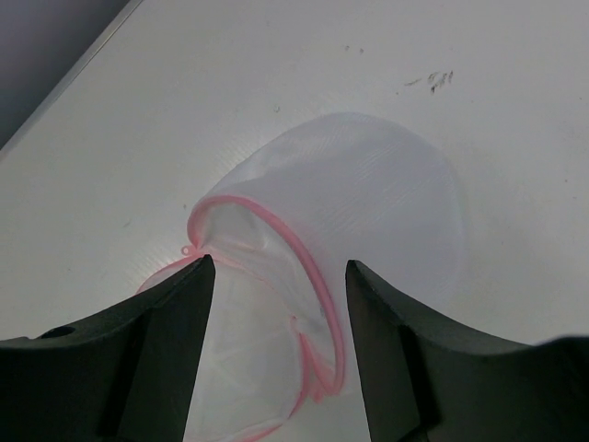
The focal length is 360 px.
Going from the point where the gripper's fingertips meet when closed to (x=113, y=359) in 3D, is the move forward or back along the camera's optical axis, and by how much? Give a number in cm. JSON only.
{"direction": "back", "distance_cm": 7.9}

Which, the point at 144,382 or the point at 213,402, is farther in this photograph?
the point at 213,402

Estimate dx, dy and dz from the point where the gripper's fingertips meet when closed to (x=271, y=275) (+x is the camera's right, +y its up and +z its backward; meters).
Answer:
(-0.012, -0.027, -0.156)

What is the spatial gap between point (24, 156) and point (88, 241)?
0.319 feet

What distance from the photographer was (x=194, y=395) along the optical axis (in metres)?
0.299

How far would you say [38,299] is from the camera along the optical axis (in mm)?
309

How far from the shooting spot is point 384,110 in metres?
0.311

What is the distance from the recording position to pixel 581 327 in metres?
0.298

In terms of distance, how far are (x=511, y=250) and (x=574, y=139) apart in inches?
4.37

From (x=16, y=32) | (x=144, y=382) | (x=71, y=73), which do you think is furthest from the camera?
(x=71, y=73)

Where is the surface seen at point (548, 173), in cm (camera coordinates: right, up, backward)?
(21.9, 4.3, -30.5)

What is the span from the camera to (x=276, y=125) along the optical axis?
31.2 cm

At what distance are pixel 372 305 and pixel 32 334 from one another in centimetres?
32.8

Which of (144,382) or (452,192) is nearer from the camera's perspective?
(144,382)

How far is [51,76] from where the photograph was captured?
0.331 metres

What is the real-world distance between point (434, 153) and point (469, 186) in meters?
0.041

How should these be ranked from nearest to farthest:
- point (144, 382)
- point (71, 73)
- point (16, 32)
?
1. point (144, 382)
2. point (16, 32)
3. point (71, 73)

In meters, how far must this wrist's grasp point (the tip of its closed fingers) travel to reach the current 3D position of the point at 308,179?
0.170

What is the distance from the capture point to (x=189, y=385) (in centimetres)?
11.8

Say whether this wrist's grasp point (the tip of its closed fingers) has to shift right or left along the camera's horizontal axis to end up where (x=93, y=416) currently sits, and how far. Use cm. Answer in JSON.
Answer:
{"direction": "left", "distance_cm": 3.1}

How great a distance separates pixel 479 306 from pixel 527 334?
4.6cm

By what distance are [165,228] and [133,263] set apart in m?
0.040

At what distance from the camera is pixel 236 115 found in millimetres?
313

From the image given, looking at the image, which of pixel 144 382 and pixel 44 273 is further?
pixel 44 273

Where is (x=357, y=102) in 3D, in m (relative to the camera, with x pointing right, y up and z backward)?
(0.056, 0.105, -0.312)

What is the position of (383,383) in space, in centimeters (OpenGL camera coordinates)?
(2.3, -4.2, -9.3)

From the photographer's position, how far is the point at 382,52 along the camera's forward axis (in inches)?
12.34
